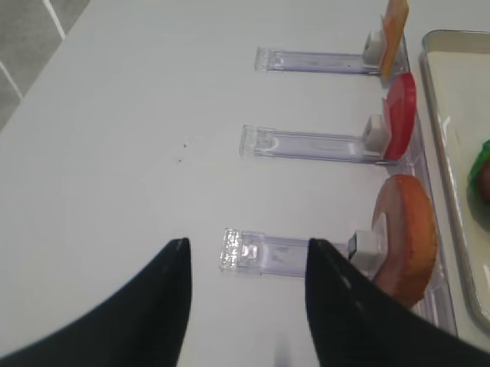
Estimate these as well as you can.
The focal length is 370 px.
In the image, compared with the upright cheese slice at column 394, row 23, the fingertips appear lower.
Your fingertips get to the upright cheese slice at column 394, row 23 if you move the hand 16.2 centimeters to the right, 6.5 centimeters up and 32.9 centimeters forward.
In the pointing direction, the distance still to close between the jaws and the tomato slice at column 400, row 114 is 22.7 centimeters.
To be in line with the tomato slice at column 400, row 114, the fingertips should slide 14.0 centimeters to the right.
